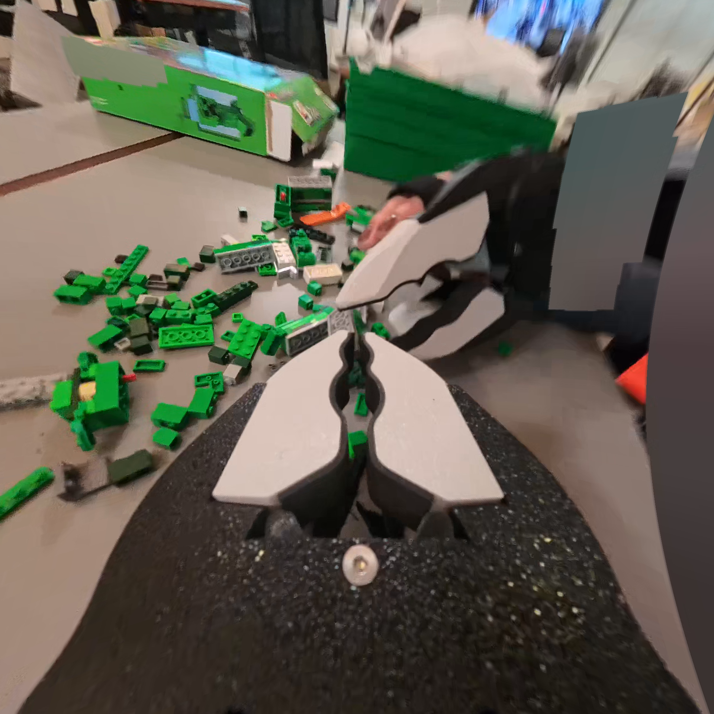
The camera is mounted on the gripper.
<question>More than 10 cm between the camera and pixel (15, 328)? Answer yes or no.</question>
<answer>yes</answer>
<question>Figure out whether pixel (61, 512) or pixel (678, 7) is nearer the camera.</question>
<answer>pixel (61, 512)</answer>
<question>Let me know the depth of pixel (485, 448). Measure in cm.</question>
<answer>7.5 cm</answer>
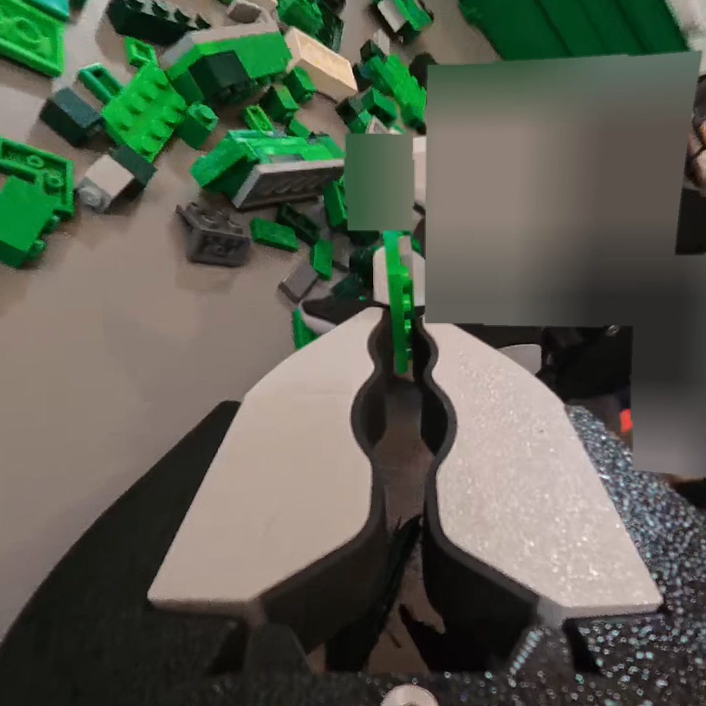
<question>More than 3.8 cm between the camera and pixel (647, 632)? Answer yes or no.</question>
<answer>yes</answer>
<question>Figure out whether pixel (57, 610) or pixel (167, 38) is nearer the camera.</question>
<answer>pixel (57, 610)</answer>
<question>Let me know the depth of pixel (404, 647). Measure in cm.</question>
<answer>15.0 cm</answer>
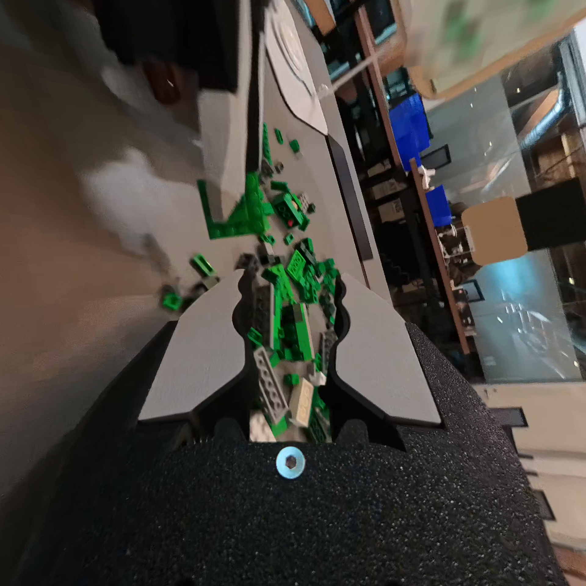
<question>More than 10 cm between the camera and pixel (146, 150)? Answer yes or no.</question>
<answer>yes</answer>
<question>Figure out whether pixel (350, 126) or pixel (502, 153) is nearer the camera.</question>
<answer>pixel (350, 126)</answer>
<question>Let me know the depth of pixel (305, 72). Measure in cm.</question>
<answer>41.8 cm</answer>
